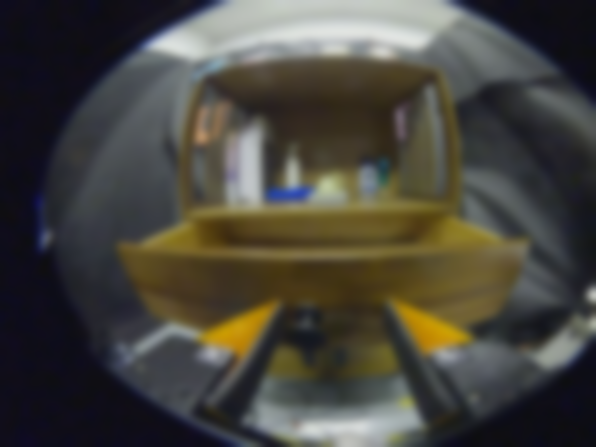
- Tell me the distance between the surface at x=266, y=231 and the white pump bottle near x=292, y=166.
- 289 mm
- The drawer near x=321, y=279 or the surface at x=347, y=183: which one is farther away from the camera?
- the surface at x=347, y=183
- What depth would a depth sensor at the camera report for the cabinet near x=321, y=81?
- 398 mm
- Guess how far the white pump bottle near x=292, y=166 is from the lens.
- 614 mm
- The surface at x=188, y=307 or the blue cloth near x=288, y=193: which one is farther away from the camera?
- the blue cloth near x=288, y=193
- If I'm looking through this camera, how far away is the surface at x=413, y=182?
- 475 mm
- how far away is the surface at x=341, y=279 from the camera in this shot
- 138 mm
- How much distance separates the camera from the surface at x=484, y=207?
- 612 mm
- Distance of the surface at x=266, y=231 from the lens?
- 439 mm
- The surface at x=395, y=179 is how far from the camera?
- 615 mm
